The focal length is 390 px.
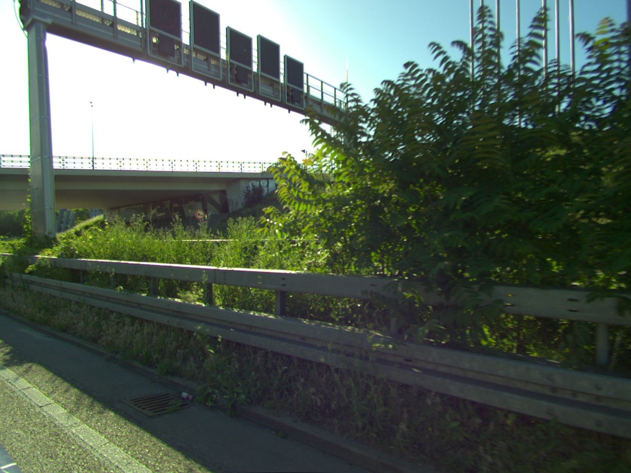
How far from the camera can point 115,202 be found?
49989 millimetres

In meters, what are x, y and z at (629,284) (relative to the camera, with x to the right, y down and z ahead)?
(1.70, 0.25, 2.28)

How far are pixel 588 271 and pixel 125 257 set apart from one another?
22.6ft

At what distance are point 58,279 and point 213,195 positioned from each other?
36.0 metres

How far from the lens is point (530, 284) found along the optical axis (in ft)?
8.63

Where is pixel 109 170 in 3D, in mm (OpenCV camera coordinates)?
(-18287, -5667, 33720)

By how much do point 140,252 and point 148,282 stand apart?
546 mm

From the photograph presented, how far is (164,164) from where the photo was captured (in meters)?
35.8

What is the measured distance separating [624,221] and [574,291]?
1.50ft

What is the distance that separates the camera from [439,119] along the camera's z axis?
9.68 feet

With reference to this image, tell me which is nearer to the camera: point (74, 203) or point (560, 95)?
point (560, 95)

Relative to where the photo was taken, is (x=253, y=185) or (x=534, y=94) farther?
(x=253, y=185)

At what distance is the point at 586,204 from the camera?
2.44 m

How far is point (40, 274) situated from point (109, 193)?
36.3m

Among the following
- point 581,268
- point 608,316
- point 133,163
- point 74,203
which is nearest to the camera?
point 608,316

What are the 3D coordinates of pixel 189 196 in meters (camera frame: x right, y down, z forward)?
(-15.52, -4.83, 47.07)

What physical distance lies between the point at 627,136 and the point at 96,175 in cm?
3787

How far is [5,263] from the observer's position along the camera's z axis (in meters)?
9.26

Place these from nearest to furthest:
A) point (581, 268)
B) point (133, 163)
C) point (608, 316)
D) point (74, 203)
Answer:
point (608, 316)
point (581, 268)
point (133, 163)
point (74, 203)

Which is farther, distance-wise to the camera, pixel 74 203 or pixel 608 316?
pixel 74 203

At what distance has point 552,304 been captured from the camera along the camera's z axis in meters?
2.48

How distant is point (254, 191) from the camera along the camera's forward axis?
126ft

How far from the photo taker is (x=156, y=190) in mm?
39187
